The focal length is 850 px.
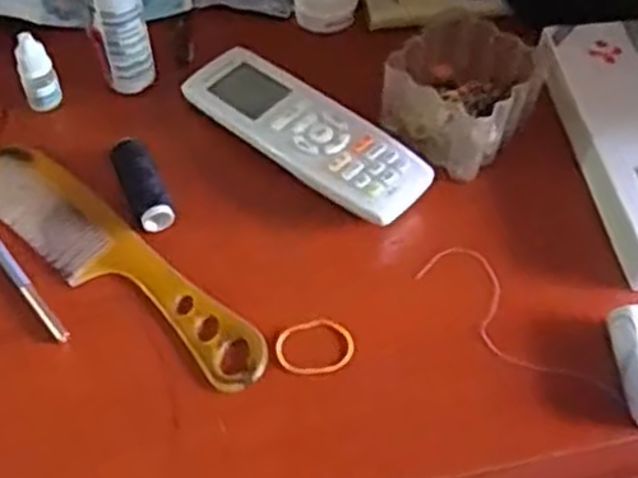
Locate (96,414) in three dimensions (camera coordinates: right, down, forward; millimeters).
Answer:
(-105, 83, 396)

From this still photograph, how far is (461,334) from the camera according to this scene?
17.04 inches

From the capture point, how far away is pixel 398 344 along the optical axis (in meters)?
0.428

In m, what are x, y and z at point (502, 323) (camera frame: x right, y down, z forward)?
(0.092, 0.042, 0.436)

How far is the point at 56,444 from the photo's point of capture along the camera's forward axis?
0.385 meters

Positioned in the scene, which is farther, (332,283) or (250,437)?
(332,283)

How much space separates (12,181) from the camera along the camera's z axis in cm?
47.6

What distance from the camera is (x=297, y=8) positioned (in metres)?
0.557

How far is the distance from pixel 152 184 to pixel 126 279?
2.17 inches

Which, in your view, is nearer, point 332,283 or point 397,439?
point 397,439

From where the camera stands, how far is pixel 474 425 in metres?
0.406

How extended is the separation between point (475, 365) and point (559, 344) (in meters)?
0.043

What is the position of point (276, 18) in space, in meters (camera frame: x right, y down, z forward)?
(-0.029, -0.148, 0.562)

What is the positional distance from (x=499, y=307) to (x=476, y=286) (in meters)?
0.017

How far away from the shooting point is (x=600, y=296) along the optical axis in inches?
17.42

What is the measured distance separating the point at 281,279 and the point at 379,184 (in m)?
0.073

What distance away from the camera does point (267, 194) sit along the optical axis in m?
0.479

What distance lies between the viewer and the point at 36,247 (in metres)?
0.454

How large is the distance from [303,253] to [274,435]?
105mm

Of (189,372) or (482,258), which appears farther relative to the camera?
(482,258)
